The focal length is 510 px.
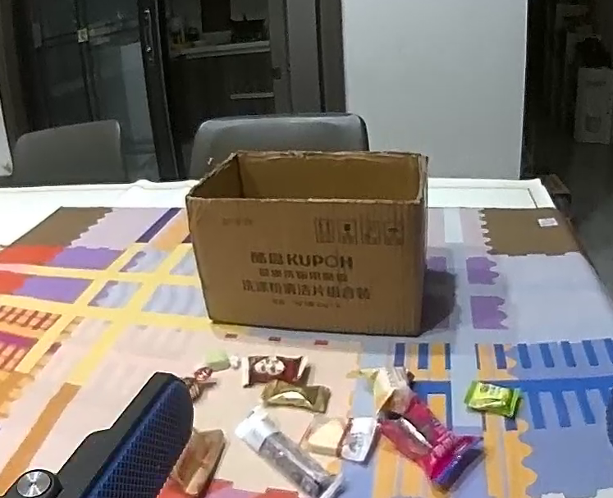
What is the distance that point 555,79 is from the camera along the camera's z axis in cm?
343.3

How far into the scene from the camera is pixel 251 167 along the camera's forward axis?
0.616m

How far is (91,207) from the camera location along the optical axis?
0.955 meters

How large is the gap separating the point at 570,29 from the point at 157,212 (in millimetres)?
3681

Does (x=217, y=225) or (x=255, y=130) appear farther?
(x=255, y=130)

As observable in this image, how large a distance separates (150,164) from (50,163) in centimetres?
88.2

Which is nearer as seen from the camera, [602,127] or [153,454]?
[153,454]

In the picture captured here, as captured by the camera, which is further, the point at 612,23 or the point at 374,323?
the point at 612,23

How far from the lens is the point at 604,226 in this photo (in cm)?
216.7

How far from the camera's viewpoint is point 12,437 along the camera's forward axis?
41.6 cm

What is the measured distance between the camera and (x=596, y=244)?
2.021 meters

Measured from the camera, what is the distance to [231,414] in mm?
437

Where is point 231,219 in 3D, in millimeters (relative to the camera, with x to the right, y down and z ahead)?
(-73, -28, 487)

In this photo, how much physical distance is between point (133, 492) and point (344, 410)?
0.362 m

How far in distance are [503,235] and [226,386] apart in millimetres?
438

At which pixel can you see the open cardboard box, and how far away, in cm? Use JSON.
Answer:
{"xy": [311, 265], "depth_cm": 48.8}

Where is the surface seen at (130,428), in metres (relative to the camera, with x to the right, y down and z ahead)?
(-0.035, 0.035, 0.090)

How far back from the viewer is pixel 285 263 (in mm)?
494
